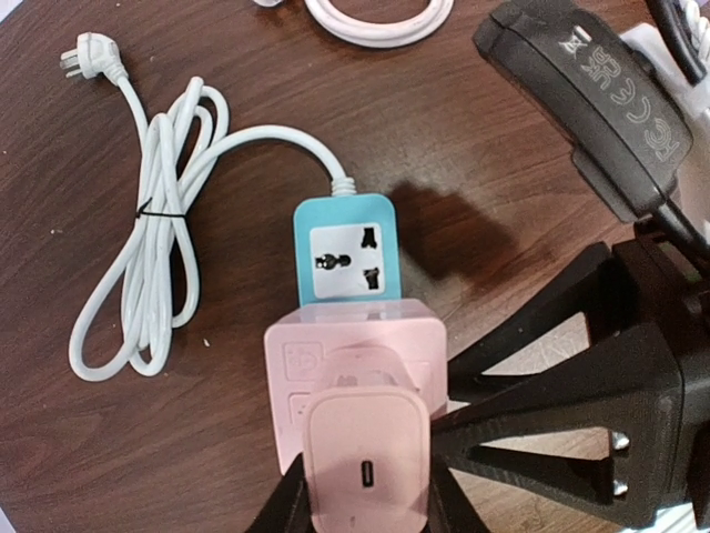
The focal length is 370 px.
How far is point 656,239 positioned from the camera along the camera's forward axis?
9.7cm

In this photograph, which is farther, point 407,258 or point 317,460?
point 407,258

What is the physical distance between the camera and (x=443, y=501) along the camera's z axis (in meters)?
0.069

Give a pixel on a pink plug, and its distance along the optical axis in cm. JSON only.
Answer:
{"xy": [365, 462], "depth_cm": 7.9}

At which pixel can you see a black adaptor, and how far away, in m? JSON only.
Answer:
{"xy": [600, 101], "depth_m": 0.055}

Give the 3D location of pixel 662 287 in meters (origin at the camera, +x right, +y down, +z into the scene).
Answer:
(0.079, 0.002, 0.077)

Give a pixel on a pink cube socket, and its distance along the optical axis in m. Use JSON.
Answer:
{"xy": [355, 355], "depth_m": 0.108}

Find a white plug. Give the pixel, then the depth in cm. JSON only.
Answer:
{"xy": [94, 54], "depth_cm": 18.4}

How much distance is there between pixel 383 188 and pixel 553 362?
0.148 meters

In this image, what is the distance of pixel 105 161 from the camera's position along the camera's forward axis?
206 mm

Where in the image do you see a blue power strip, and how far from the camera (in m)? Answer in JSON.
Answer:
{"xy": [344, 251], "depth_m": 0.176}

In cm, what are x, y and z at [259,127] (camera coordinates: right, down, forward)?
(-6.0, -8.5, 19.5)

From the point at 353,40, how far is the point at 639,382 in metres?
0.223

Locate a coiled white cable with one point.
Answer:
(144,267)

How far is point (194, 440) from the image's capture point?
212 mm

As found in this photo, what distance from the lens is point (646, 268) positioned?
0.088m

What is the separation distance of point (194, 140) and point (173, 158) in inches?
1.00

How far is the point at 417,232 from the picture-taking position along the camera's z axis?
207 mm

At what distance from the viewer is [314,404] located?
78 mm

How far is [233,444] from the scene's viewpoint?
21.2 centimetres

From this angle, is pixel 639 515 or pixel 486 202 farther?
pixel 486 202

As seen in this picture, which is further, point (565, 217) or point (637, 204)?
point (565, 217)
